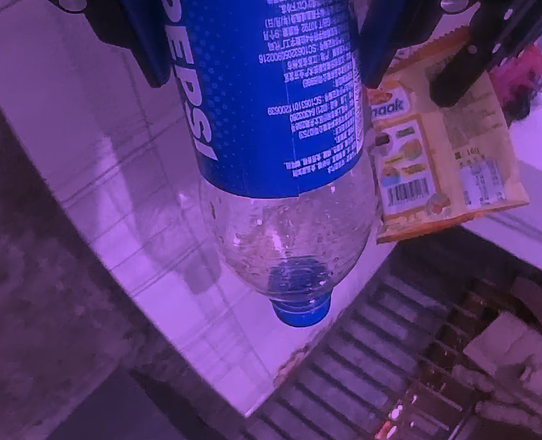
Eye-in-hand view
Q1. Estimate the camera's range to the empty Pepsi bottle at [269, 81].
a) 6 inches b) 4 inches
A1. b)

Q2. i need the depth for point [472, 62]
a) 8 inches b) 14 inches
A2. a)

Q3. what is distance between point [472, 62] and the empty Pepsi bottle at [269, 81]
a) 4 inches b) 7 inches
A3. b)

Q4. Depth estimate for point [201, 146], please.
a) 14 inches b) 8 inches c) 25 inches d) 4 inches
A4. d)

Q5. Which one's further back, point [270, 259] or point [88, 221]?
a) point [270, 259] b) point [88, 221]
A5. b)

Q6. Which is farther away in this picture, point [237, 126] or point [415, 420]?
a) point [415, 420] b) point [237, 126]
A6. a)

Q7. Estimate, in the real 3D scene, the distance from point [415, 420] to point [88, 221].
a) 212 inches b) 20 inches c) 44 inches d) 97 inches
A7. d)

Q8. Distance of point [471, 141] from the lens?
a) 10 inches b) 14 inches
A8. a)

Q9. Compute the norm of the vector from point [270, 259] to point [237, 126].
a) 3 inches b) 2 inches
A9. b)

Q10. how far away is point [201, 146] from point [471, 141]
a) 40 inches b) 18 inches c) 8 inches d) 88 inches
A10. c)

